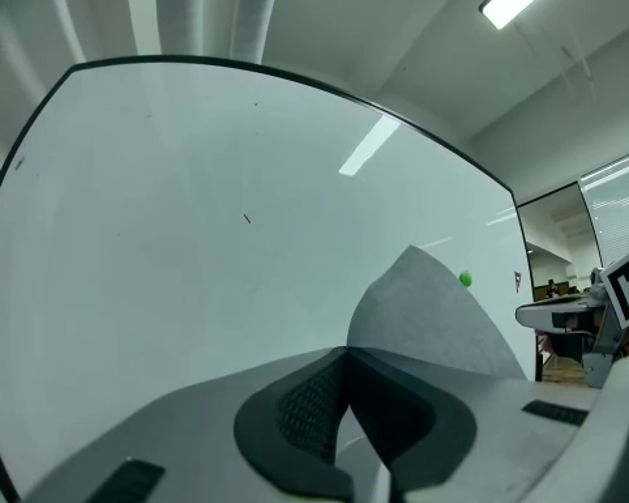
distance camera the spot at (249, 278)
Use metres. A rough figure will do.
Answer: approx. 0.19 m
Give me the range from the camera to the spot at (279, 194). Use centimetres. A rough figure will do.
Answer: approx. 21 cm
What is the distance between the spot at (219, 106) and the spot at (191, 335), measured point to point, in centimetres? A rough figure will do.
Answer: approx. 26 cm
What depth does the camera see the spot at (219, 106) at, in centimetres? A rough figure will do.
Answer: approx. 22 cm
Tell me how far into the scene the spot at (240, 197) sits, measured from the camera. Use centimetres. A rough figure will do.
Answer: approx. 20 cm
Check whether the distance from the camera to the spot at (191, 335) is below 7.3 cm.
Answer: no
